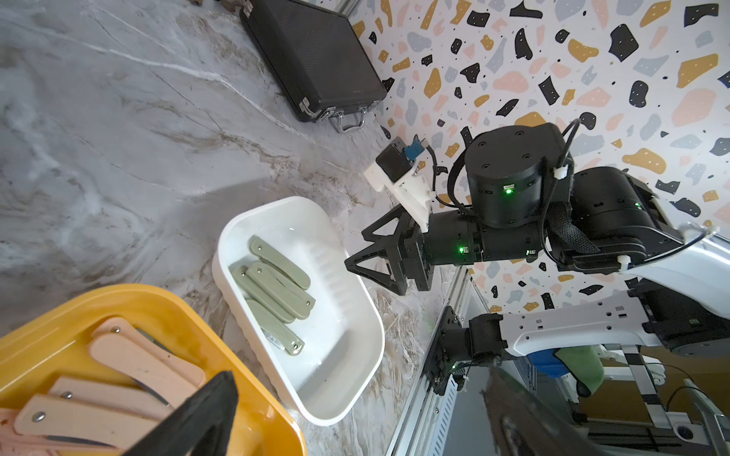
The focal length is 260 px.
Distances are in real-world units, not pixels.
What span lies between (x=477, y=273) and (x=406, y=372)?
453 millimetres

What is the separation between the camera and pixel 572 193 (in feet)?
0.786

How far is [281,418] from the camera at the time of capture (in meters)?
0.243

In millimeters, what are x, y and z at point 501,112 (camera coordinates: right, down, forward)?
(338, -282, 617)

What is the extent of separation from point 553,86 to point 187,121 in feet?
2.296

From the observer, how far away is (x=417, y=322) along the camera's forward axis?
1.801 feet

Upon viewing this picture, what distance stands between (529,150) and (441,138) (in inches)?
21.67

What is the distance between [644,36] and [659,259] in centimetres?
51.7

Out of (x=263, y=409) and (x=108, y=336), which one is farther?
(x=263, y=409)

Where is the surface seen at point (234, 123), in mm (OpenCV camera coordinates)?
(-189, -160, 383)

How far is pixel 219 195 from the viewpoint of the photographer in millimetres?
334

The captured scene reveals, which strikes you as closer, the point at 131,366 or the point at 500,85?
the point at 131,366

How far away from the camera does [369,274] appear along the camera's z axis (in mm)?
311

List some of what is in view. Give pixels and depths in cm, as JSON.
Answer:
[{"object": "yellow storage box", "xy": [244, 379], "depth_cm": 23.3}]

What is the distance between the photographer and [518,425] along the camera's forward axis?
0.074 meters

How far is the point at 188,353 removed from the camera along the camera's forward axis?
0.833 feet

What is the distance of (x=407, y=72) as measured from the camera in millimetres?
678

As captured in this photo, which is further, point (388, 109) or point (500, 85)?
point (388, 109)
